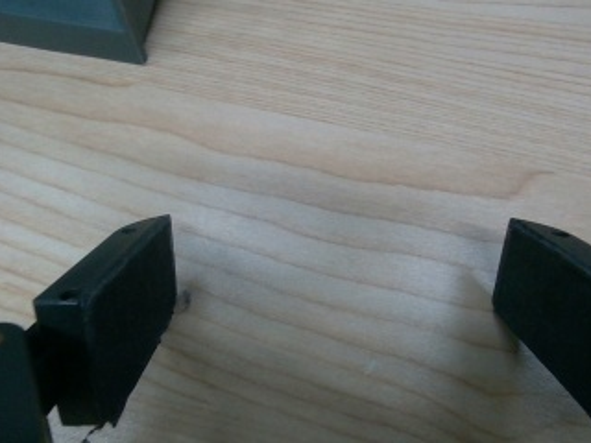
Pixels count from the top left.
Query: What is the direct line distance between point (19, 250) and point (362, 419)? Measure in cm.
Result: roughly 9.9 centimeters
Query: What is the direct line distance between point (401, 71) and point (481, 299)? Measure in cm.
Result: roughly 8.2 centimeters
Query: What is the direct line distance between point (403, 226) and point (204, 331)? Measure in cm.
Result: roughly 6.0 centimeters
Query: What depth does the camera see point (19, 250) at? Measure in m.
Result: I'd say 0.108 meters.
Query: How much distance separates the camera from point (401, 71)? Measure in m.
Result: The depth is 0.139 meters.
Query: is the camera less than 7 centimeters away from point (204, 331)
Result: No
